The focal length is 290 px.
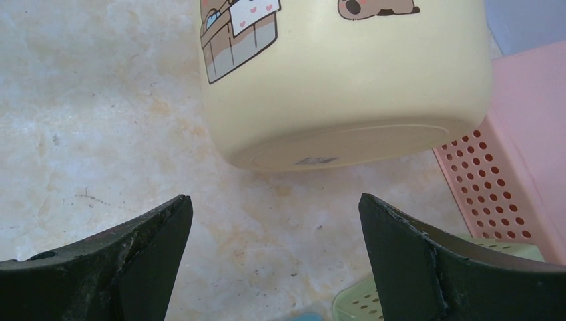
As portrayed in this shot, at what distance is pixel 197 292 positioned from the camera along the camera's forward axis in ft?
0.900

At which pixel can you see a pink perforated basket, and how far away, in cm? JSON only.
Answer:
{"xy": [514, 174], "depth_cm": 30.2}

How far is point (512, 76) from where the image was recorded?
33.2 cm

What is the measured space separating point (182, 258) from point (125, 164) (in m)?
0.109

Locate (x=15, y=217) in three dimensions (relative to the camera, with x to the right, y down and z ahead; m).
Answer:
(-0.239, 0.049, 0.254)

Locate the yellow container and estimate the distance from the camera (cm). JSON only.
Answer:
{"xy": [347, 73], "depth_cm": 13.4}

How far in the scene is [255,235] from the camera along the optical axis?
30.1cm

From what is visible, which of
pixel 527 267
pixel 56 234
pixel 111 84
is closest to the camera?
pixel 527 267

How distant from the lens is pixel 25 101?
27.9cm

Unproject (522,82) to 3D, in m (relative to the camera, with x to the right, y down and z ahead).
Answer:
(0.280, -0.093, 0.334)

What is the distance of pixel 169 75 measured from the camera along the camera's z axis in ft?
1.051

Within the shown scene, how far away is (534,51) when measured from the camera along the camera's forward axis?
1.159ft

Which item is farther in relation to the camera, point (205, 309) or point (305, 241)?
point (305, 241)

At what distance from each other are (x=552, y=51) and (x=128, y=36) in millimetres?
516

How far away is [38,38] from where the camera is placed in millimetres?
296

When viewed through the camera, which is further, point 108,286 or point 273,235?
point 273,235

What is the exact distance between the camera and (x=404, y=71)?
0.136m

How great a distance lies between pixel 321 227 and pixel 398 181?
0.119 meters

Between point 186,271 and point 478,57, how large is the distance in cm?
28.3
